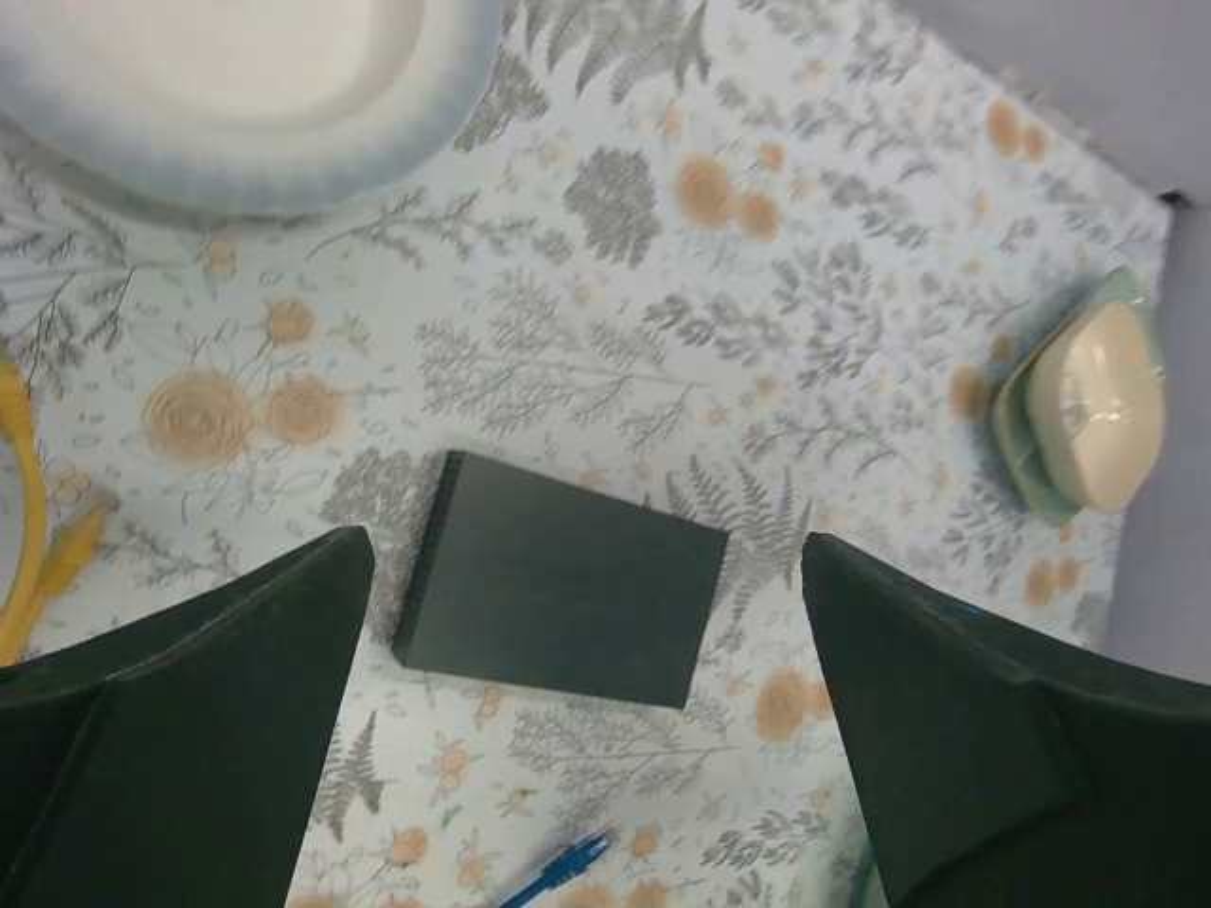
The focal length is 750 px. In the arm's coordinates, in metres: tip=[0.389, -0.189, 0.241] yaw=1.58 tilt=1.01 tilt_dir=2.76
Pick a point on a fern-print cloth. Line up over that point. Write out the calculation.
Fern-print cloth: at (733, 254)
Spot straight below the gripper: (340, 508)
Offset right in the picture ≈ 0.216 m
Offset up in the picture ≈ 0.146 m
Picture right, in the arm's axes = (cos(yaw), sin(yaw)) = (cos(1.58), sin(1.58)) = (-0.009, 1.000)
Picture up, in the arm's axes = (-sin(yaw), cos(yaw)) = (-1.000, -0.009)
Move = offset right × picture right + offset up × picture up = 0.216 × (-0.009, 1.000) + 0.146 × (-1.000, -0.009) = (-0.148, 0.215) m
Goal = tip + move = (0.389, -0.189) + (-0.148, 0.215) = (0.241, 0.026) m
Distance to move = √((-0.148)² + 0.215²) = 0.261 m
Already lined up (within 0.02 m)? 0.261 ≥ 0.02, so no
